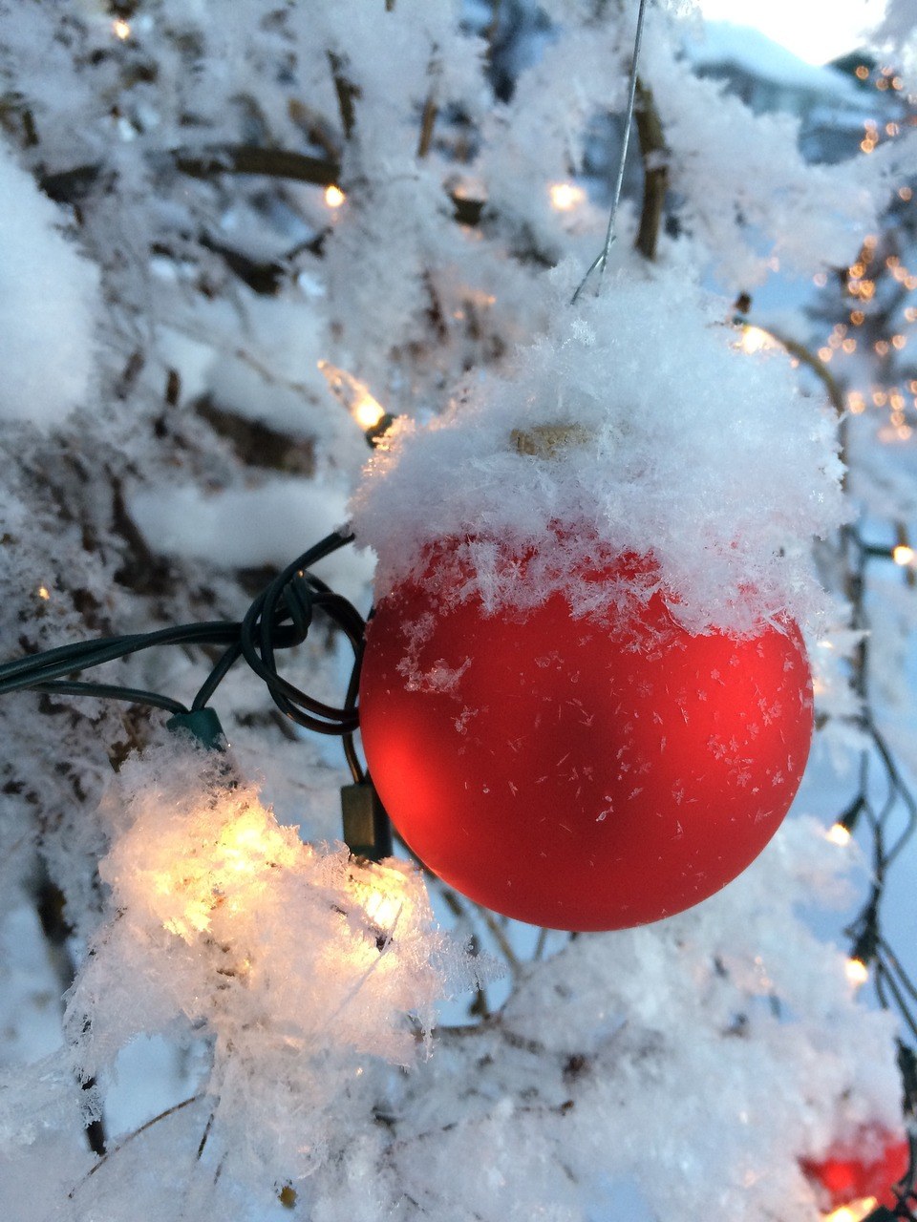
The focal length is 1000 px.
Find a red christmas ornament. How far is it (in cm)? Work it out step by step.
Pixel: (580, 747)
Opposite edges: (359, 706), (796, 784)
Span in the image = sqrt((796 - 359)^2 + (784 - 706)^2) = 444 px
Actual span: about 6.2 cm
Depth = focal length * actual span / span in the image = 1000 * 6.2 / 444 = 14.0 cm
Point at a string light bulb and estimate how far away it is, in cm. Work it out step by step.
Pixel: (357, 401)
Opposite edges: (322, 361), (384, 432)
Span in the image = sqrt((384 - 322)^2 + (432 - 361)^2) = 94 px
Actual span: about 2.1 cm
Depth = focal length * actual span / span in the image = 1000 * 2.1 / 94 = 22.3 cm
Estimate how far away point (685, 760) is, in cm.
13.6
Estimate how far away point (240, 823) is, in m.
0.163
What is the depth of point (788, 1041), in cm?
26.4
